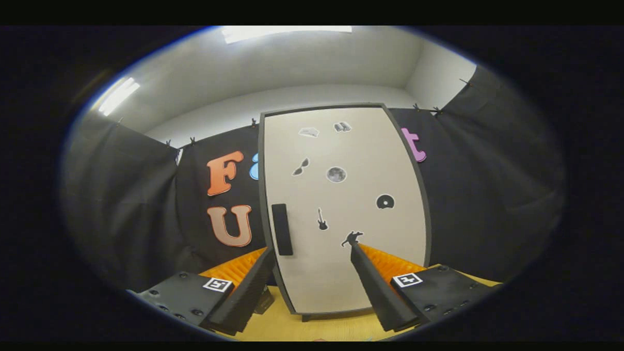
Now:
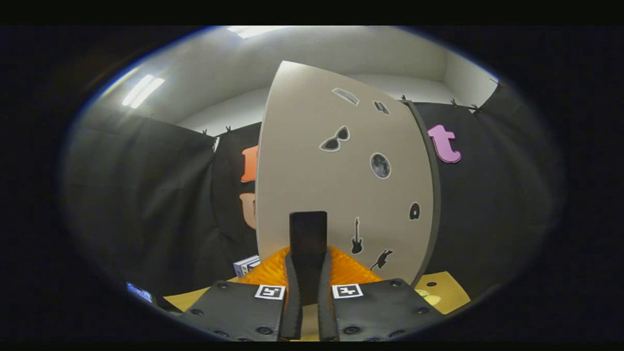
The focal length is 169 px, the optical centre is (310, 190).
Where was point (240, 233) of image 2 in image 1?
[212, 250]
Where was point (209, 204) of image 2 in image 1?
[175, 220]
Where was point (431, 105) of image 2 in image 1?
[396, 110]
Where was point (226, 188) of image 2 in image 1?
[192, 203]
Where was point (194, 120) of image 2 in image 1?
[160, 129]
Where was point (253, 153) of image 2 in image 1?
[219, 165]
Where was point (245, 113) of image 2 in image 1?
[210, 124]
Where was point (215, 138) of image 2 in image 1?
[178, 150]
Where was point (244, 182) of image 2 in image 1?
[211, 195]
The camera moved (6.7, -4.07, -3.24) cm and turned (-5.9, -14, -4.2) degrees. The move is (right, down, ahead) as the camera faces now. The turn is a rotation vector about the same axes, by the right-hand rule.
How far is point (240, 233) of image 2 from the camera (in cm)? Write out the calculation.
Match in image 1: (212, 250)
Lens distortion: too large to triangulate
Depth ≈ 105.0 cm
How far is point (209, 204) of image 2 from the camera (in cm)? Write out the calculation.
Match in image 1: (175, 220)
Lens distortion: too large to triangulate
Depth ≈ 111.4 cm
